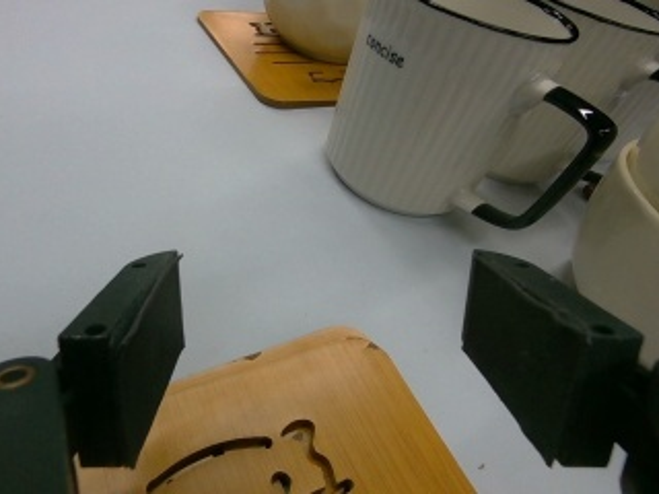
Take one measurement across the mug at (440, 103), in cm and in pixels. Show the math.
True span ≈ 11.3 cm
Opposite edges: (342, 90), (615, 126)
Span in pixels = √((615 − 342)² + (126 − 90)²) = 275 px
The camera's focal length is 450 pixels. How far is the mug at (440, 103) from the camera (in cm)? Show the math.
Depth = focal length × true span ÷ span in pixels = 450 × 11.3 ÷ 275 = 18.5 cm
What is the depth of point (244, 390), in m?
0.139
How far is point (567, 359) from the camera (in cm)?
6.9
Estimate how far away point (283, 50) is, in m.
0.332
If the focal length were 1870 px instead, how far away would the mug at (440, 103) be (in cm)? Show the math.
Depth = focal length × true span ÷ span in pixels = 1870 × 11.3 ÷ 275 = 76.8 cm
